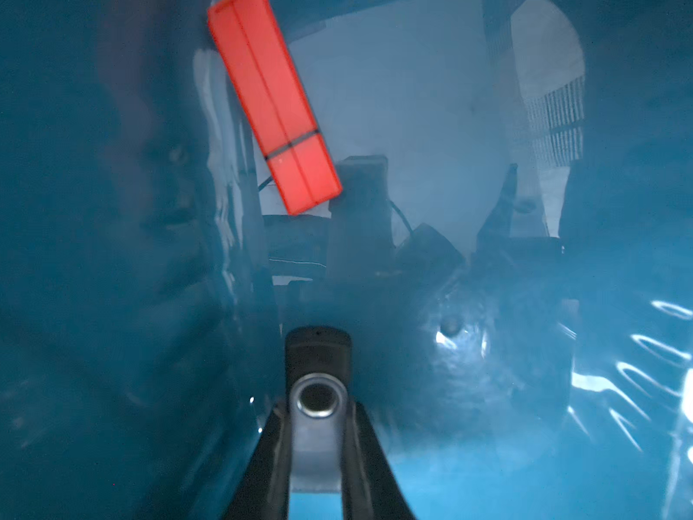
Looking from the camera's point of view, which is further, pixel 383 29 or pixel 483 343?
pixel 483 343

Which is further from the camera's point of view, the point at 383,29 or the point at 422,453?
the point at 422,453

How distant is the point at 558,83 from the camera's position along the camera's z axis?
0.244ft

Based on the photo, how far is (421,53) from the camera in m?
0.074

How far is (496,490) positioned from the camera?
4.11 inches

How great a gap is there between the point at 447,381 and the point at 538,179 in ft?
0.202

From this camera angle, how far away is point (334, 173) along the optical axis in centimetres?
7.7

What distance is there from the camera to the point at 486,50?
0.240 feet

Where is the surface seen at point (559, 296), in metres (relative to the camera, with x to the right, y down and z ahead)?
(0.060, 0.009, 0.088)

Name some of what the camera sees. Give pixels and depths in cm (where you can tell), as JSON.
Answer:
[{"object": "usb flash drive", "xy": [273, 103], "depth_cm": 7.3}, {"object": "storage box", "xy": [53, 270]}]

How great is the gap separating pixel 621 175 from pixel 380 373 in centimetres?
8.2

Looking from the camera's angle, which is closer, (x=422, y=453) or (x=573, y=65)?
(x=573, y=65)

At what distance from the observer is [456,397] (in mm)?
98

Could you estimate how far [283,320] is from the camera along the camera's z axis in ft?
0.308

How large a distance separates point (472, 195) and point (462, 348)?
44mm

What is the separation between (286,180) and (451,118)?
46 mm

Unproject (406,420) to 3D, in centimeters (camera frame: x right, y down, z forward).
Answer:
(2.0, 5.1, 10.1)

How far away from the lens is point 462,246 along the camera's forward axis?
0.085 meters
